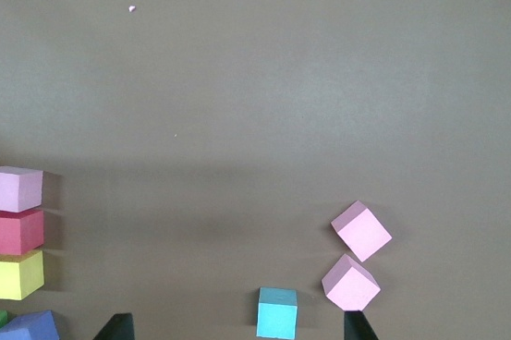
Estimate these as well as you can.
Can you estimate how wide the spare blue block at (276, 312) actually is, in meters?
My estimate is 0.063 meters.

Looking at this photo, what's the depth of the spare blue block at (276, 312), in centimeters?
I'd say 56.3 centimeters.

